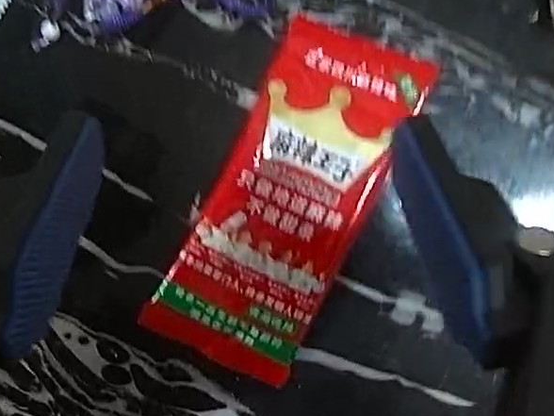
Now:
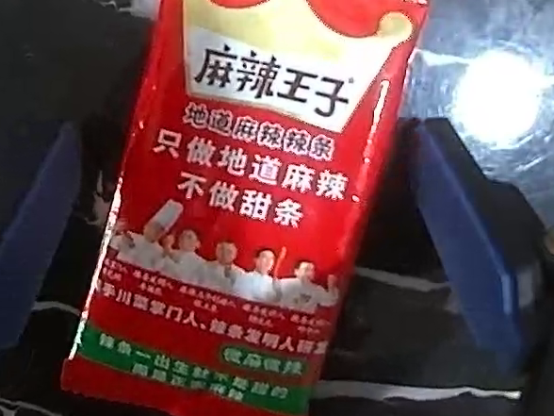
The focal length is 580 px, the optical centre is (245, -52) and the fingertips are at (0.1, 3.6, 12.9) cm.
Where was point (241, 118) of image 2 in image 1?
[290, 172]
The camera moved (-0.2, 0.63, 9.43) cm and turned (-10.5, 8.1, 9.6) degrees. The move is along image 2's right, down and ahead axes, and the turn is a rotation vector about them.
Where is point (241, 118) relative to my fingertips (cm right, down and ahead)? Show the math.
In image 1: (290, 172)
Lens distortion: too large to triangulate
Depth by eye ≈ 11.5 cm
Right of the camera = (x − centre x) × depth / focal length = (241 − 245) × 11.5 / 580 = -0.1 cm
Down from the camera = (y − centre y) × depth / focal length = (118 − (-52)) × 11.5 / 580 = 3.4 cm
From the fingertips = (right, down, depth) − fingertips = (-0.1, 3.4, 11.5) − (0.1, 3.6, 12.9) = (-0.2, -0.2, -1.4) cm
Between the fingers? yes
